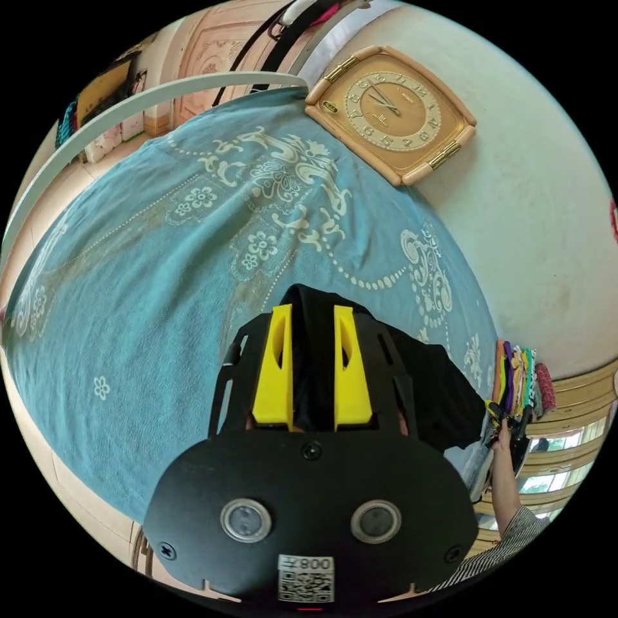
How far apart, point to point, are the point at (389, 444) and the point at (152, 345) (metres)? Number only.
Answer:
0.244
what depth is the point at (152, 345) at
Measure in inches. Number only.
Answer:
6.5
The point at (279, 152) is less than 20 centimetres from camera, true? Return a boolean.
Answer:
False
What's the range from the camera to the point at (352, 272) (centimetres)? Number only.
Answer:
32.3
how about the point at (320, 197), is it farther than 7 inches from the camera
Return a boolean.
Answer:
True
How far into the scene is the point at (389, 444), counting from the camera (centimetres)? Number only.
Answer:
4.8
